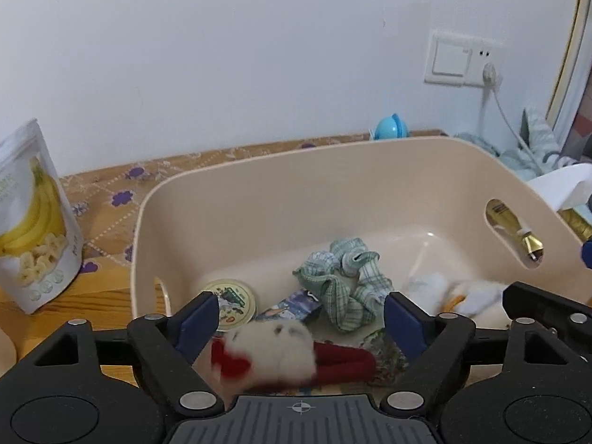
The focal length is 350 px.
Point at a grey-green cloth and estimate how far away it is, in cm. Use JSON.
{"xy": [349, 310], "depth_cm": 27.5}
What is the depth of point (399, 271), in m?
0.331
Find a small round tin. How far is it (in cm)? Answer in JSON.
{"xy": [236, 300], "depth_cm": 27.8}
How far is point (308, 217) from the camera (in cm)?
31.3
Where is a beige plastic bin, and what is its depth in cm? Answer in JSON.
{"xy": [247, 221], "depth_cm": 29.1}
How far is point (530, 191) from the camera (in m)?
0.251
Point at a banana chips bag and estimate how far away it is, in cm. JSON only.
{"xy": [11, 212], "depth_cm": 23.2}
